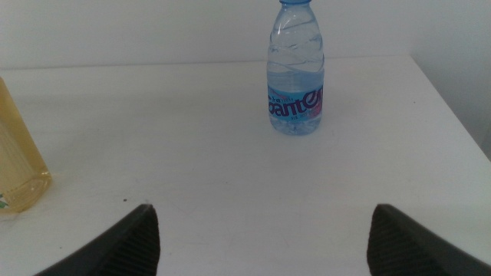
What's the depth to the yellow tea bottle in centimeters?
34.2 centimeters
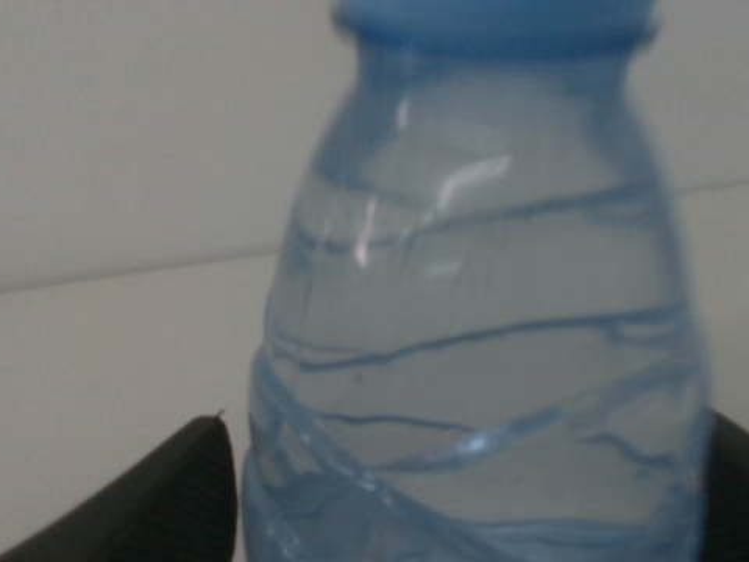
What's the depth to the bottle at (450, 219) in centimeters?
34.6 centimeters
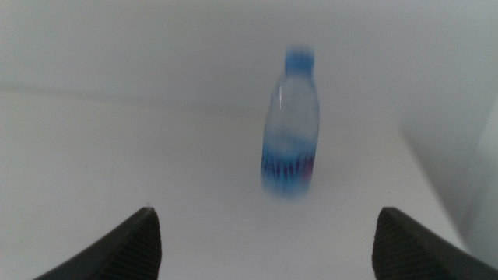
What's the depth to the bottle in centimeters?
37.7 centimeters
